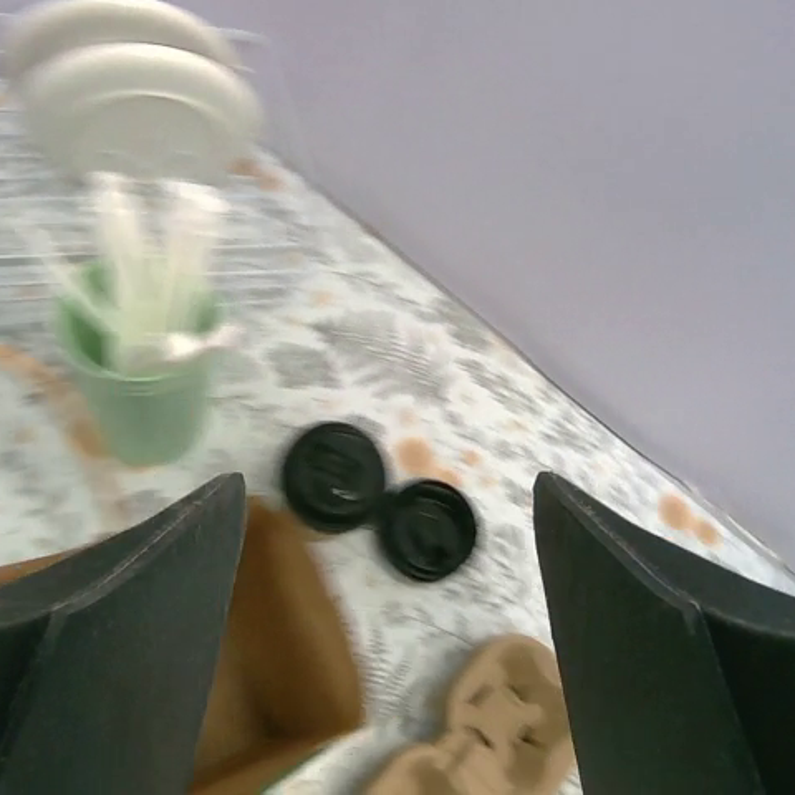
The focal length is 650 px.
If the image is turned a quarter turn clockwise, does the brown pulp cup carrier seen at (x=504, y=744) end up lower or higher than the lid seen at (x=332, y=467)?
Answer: lower
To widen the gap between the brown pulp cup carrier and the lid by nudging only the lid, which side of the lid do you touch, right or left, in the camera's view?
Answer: right
